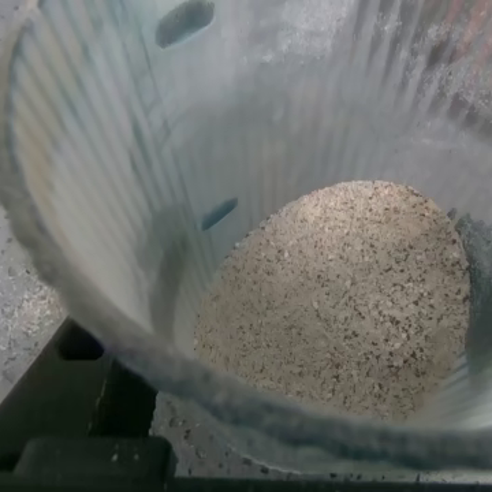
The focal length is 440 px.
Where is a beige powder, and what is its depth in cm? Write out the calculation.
Position in the image: (334, 312)
Endpoints: (223, 263), (466, 320)
Size in the image = √((466 − 223)² + (320 − 263)²) = 250 px
True size ≈ 8.2 cm
Distance from the camera = focal length × true size / size in the image = 440 × 8.2 / 250 = 14.4 cm
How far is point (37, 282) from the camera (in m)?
0.148
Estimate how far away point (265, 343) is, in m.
0.140
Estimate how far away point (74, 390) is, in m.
0.074
